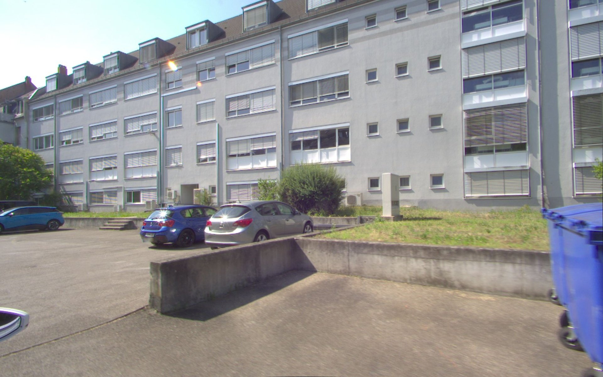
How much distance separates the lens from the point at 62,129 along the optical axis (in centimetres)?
3227

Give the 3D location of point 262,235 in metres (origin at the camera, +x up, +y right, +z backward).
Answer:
(-1.12, -1.10, -8.66)

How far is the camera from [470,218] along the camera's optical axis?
11.6 m

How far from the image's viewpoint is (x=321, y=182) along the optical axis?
14132 millimetres

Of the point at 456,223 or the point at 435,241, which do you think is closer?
the point at 435,241

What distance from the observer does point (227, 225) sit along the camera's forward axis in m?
8.38

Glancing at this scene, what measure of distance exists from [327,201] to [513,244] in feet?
29.9

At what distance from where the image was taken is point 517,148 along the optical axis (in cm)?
1493

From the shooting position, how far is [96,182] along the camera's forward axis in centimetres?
2952

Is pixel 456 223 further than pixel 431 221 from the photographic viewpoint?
No

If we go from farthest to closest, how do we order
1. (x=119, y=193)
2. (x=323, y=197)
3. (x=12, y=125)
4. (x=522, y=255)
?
(x=12, y=125) > (x=119, y=193) > (x=323, y=197) > (x=522, y=255)

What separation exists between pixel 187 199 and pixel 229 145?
6.12m

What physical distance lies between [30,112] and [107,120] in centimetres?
1401

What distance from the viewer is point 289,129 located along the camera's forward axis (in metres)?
20.4

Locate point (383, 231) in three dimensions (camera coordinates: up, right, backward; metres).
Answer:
(-0.93, 2.11, -7.95)

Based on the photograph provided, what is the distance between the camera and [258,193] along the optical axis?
2148cm

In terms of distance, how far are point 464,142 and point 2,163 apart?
37.8 meters

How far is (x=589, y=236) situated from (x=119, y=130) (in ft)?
107

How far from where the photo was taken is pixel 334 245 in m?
6.00

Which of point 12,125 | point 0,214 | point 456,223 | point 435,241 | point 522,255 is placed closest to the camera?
point 522,255

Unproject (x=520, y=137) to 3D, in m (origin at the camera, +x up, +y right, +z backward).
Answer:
(2.65, 10.57, -14.90)

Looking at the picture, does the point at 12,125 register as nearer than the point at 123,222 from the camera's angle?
No

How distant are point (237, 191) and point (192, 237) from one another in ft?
38.2
